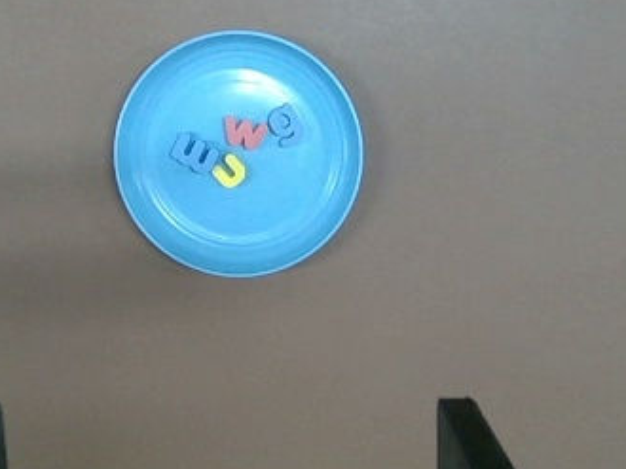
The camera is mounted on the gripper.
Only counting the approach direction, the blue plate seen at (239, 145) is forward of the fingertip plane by 437 millimeters.
